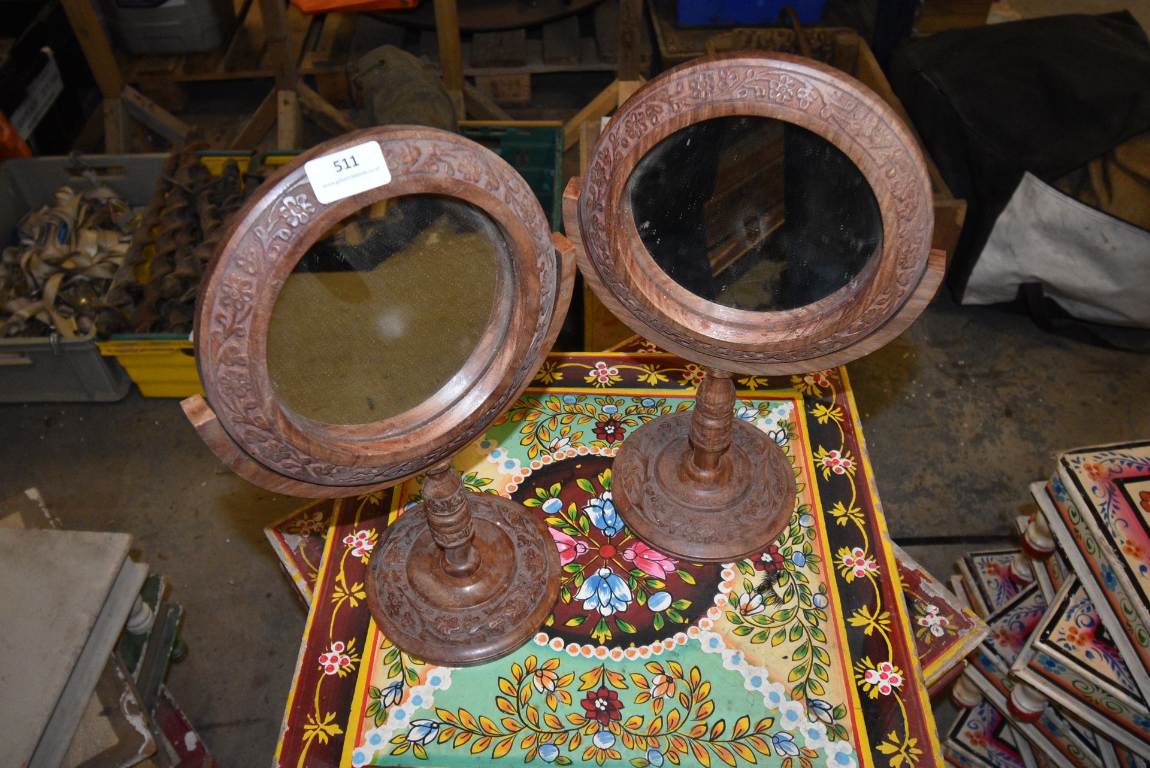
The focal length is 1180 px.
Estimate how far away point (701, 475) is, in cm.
103.2
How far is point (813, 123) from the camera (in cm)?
79.8
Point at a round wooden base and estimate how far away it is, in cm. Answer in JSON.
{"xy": [463, 599], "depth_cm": 96.9}
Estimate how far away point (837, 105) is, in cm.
79.1
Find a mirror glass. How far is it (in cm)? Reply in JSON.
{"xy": [753, 212], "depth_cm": 86.0}
